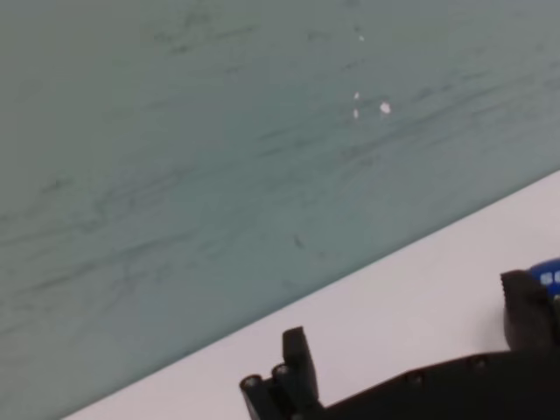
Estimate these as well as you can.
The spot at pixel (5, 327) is 0.08 metres above the table.
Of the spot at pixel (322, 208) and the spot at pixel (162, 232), the spot at pixel (162, 232) is higher.
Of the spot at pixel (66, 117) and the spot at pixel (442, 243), the spot at pixel (442, 243) is lower.
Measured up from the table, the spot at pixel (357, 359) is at 0.00 metres.
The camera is 0.23 metres above the table.
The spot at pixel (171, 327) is 0.03 metres above the table.
